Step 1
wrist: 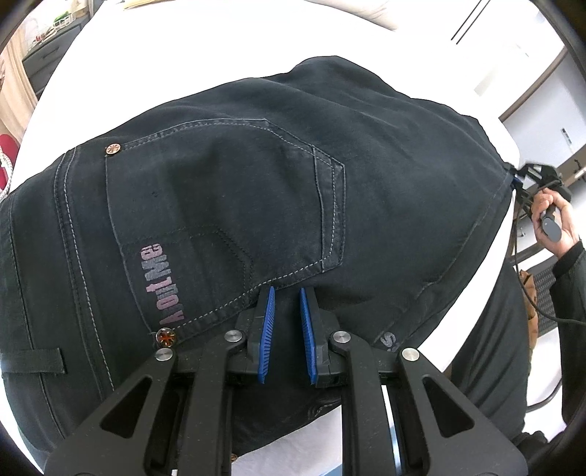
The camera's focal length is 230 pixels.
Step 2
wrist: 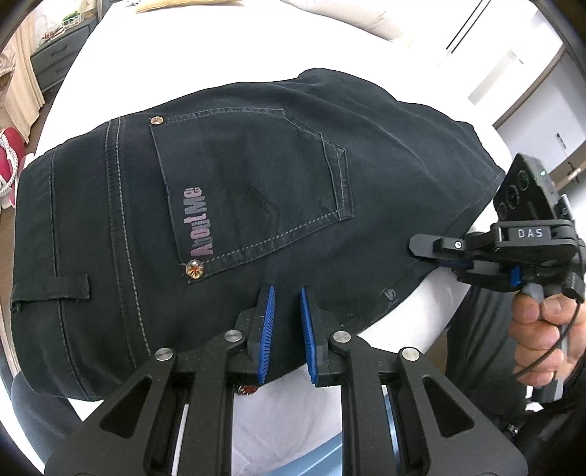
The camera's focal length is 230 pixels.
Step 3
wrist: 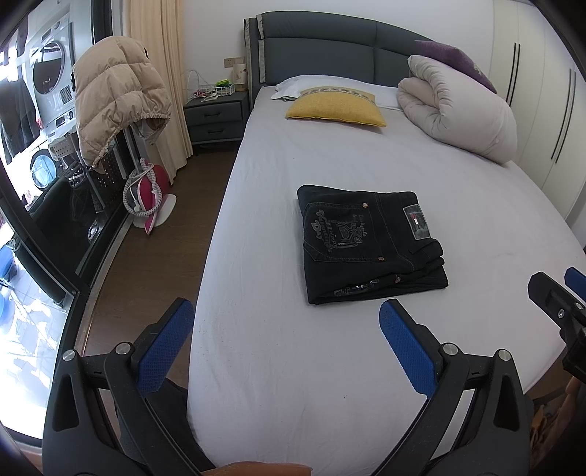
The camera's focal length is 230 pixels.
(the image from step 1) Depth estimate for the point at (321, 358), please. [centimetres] 7.0
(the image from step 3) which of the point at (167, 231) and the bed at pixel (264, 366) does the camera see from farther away point at (167, 231)
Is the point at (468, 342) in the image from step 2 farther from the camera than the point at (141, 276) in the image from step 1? yes
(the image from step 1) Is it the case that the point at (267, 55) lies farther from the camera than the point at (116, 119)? yes
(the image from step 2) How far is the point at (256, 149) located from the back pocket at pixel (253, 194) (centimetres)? 3.5
